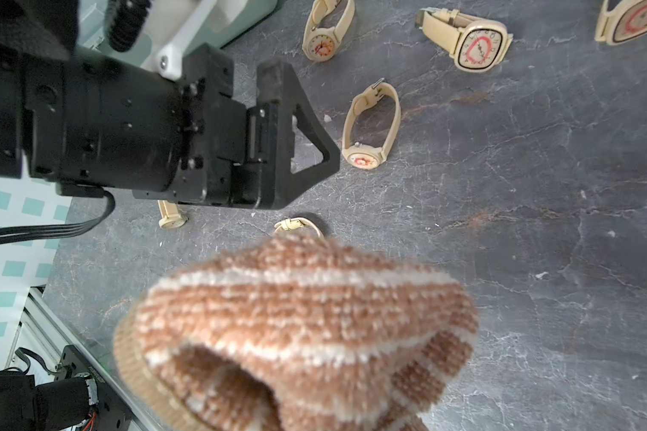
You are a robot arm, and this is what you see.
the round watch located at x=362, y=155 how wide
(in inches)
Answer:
1.8 inches or so.
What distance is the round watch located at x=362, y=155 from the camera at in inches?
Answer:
Maybe 9.6 inches.
